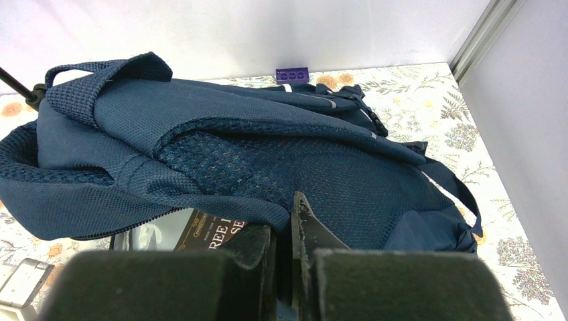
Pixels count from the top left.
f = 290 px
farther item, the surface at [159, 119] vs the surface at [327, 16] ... The surface at [327, 16].
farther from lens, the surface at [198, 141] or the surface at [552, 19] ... The surface at [552, 19].
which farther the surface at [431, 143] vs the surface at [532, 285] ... The surface at [431, 143].
